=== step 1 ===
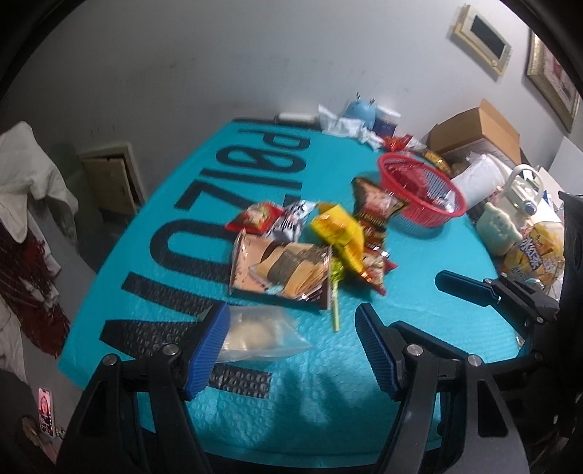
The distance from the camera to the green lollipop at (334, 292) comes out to 22.1 centimetres.
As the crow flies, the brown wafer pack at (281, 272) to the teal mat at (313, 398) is 12.1 centimetres.
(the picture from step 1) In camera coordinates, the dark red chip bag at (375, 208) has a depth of 25.1 centimetres.
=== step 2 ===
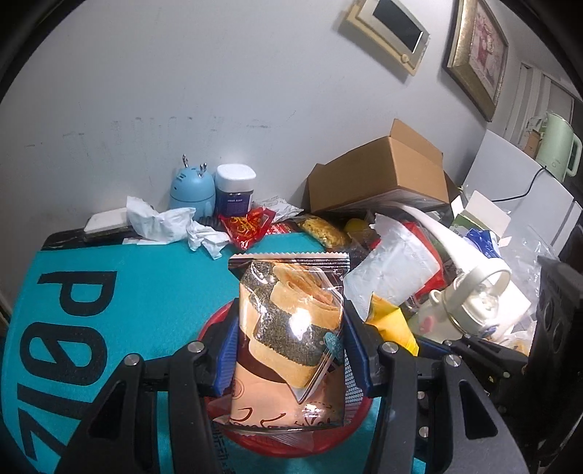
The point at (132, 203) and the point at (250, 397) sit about 35.3 centimetres from each other.
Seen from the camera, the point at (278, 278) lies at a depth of 11.2 centimetres.
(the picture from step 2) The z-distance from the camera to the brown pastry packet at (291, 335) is 10.1 centimetres.
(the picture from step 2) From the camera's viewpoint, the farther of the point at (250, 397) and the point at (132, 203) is the point at (132, 203).
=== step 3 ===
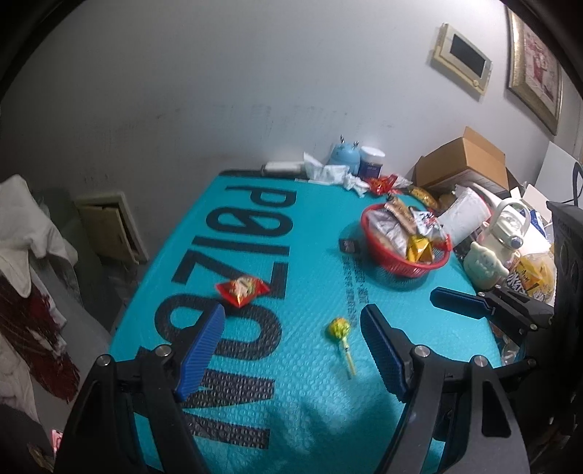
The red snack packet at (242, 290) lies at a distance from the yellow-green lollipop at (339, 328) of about 12.8 centimetres.
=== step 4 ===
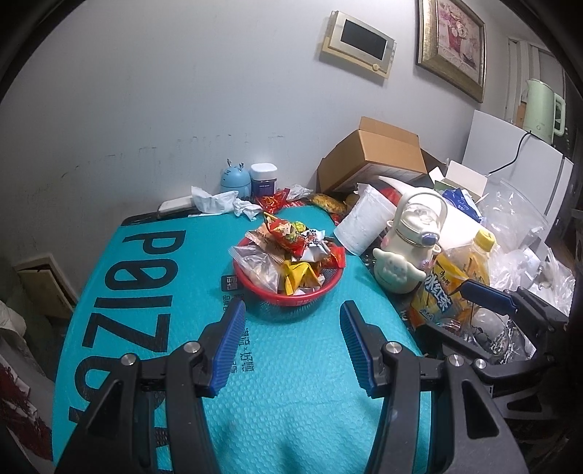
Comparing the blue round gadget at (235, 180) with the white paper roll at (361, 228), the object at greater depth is the blue round gadget.
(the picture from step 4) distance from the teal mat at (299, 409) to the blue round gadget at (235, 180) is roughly 51.4 centimetres
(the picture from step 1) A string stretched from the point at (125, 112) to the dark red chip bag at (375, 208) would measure 86.8 centimetres.
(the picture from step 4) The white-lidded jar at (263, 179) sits 57.6 centimetres from the camera.
